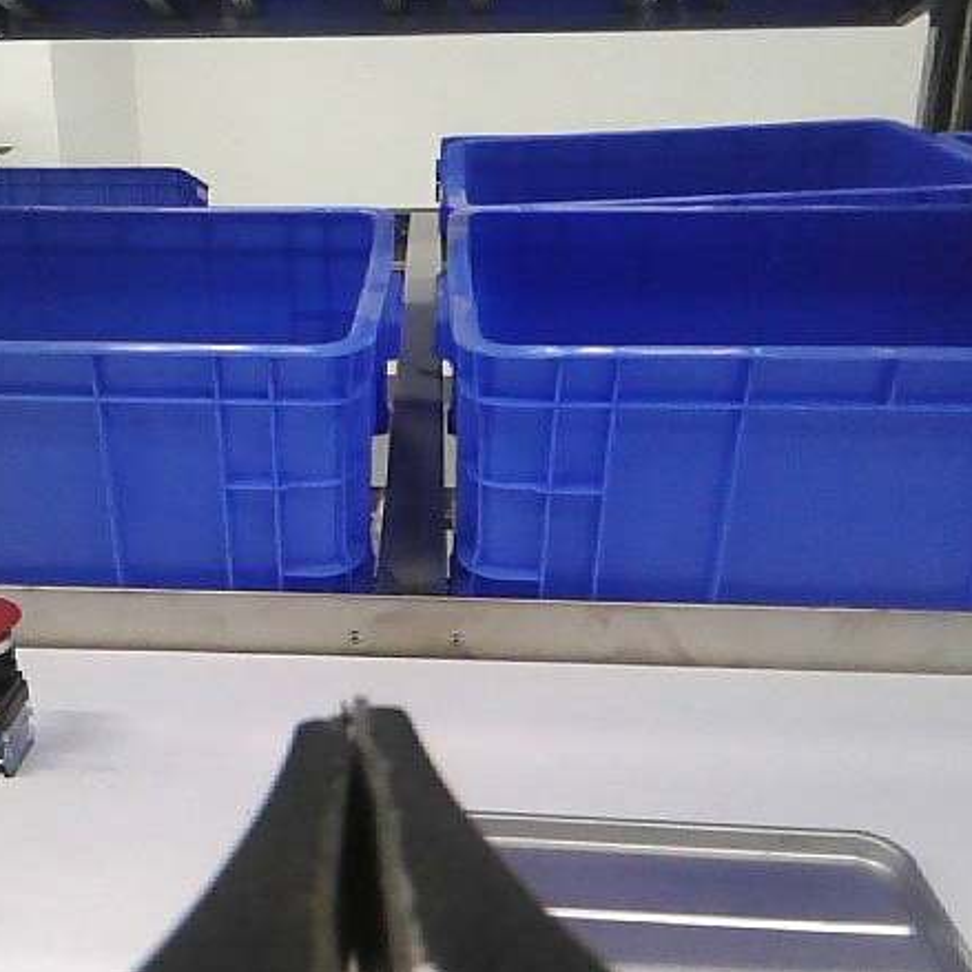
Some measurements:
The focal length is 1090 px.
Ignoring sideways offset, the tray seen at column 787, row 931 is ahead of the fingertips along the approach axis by 22 cm.
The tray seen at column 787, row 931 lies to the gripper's right.
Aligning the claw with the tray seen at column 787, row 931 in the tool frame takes 16 cm right and 22 cm down.
